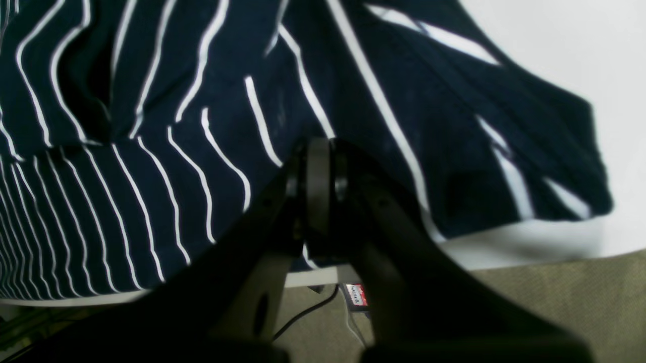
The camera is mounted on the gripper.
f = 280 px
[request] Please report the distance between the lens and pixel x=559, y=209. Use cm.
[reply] About 10.1 centimeters
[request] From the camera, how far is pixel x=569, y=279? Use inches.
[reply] About 27.5 inches
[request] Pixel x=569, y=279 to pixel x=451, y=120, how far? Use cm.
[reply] About 87.3 centimeters
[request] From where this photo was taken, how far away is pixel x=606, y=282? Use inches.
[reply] About 26.3 inches
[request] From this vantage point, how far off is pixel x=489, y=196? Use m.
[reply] About 0.108 meters
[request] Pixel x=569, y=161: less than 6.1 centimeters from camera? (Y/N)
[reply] N
